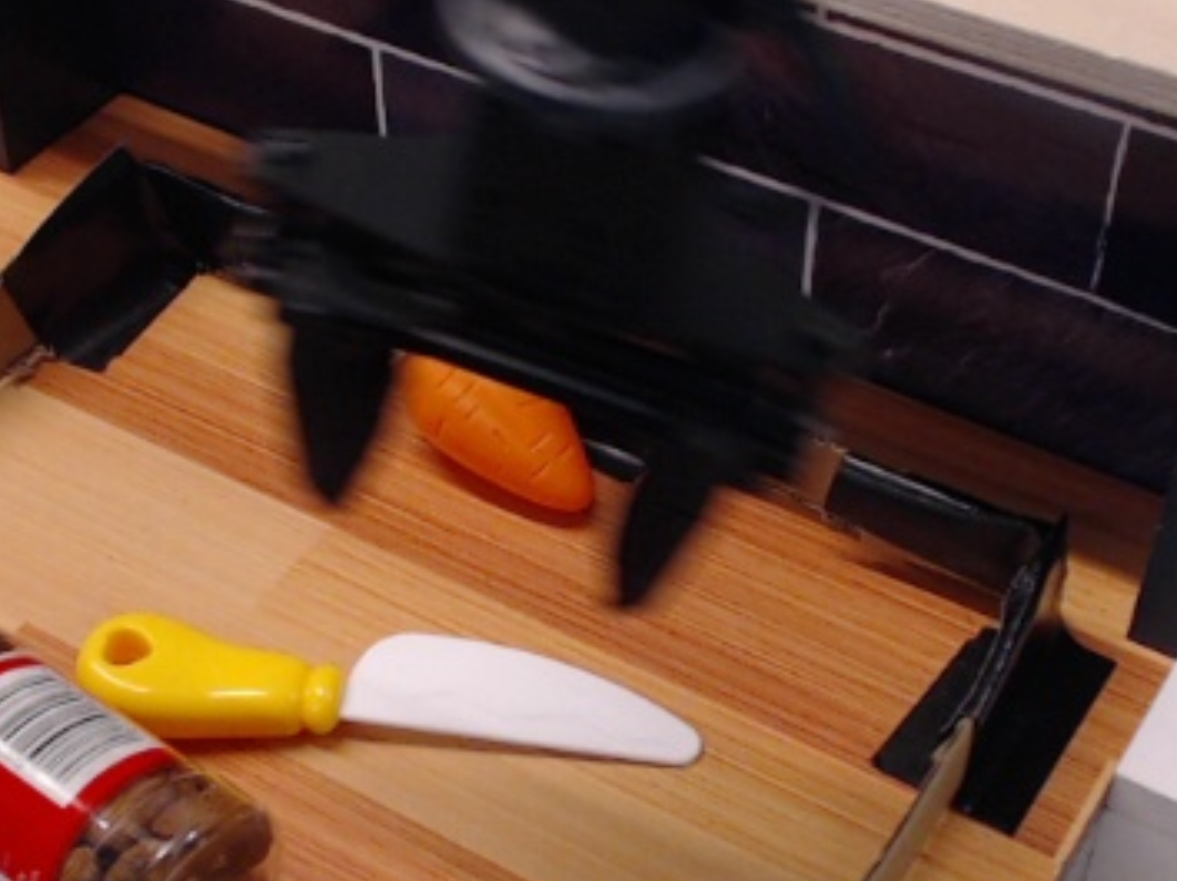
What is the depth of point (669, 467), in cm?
32.5
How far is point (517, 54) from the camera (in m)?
0.273
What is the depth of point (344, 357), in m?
0.330
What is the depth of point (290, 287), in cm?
32.4
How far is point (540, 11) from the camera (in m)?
0.272
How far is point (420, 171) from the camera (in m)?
0.323
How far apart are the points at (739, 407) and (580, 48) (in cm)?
7.2
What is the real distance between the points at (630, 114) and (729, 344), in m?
0.049
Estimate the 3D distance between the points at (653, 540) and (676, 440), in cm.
2.6
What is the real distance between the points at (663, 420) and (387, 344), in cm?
5.8
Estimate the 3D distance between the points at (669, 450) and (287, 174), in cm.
7.4
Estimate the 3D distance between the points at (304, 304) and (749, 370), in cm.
7.2
